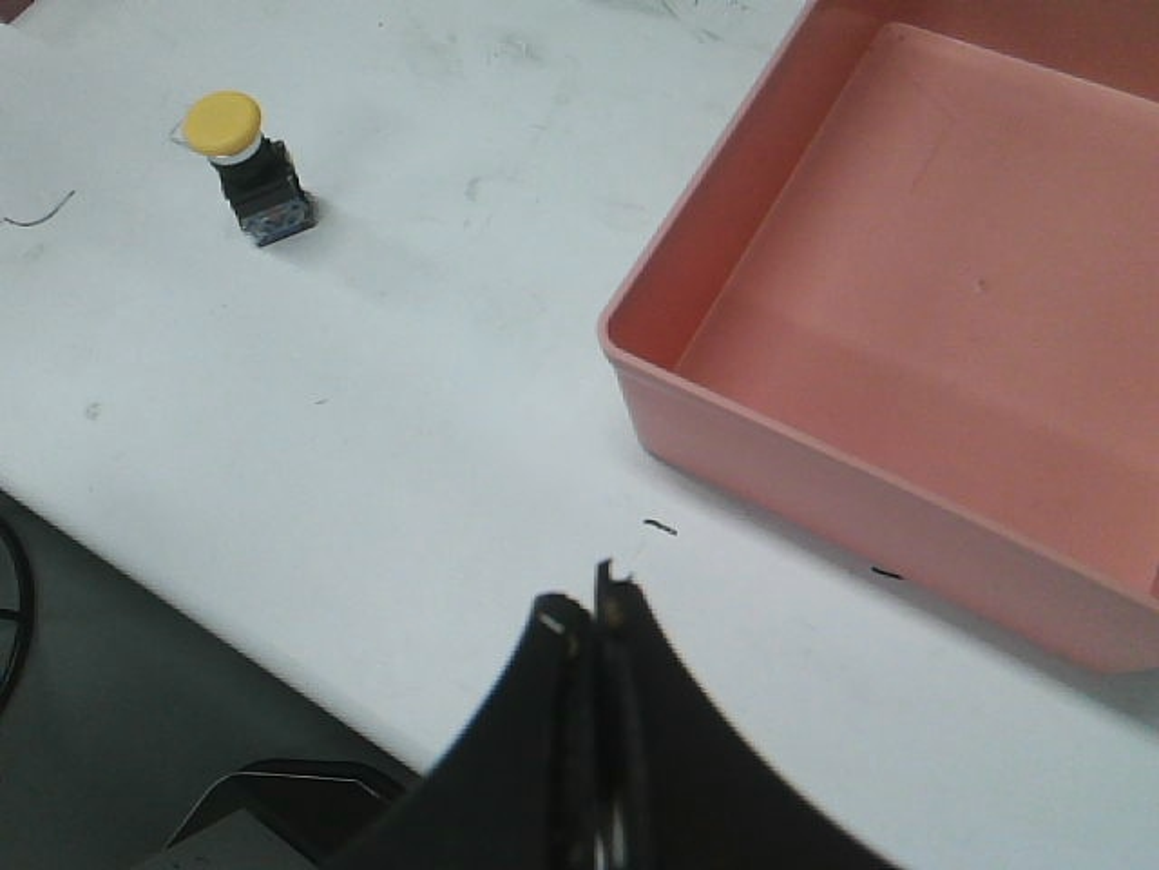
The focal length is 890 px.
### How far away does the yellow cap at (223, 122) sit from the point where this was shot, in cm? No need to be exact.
42 cm.

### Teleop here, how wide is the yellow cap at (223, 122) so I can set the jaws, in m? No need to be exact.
0.04 m.

